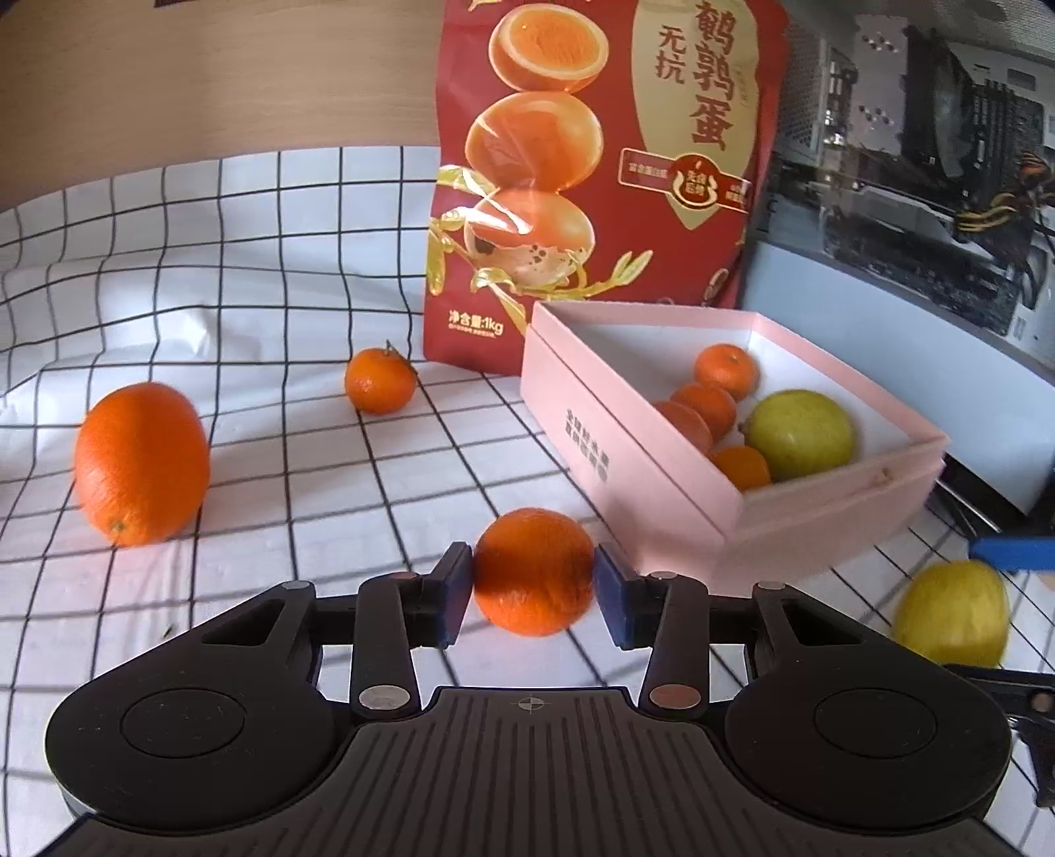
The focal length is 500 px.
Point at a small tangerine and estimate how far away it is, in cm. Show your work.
Pixel: (380, 380)
Edge pixels: (350, 402), (407, 360)
Span in the image = √((407 - 350)² + (402 - 360)²) = 71 px
Real span ≈ 4.4 cm
Distance from the camera = focal length · real span / span in the image = 500 · 4.4 / 71 = 31.0 cm
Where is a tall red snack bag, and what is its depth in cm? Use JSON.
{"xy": [606, 165], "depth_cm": 28.8}
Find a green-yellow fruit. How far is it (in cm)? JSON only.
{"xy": [801, 435], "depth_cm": 24.4}
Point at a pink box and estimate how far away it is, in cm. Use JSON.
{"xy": [633, 475], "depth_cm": 20.6}
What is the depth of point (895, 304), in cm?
27.7
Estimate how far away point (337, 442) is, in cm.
26.7
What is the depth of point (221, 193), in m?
0.282
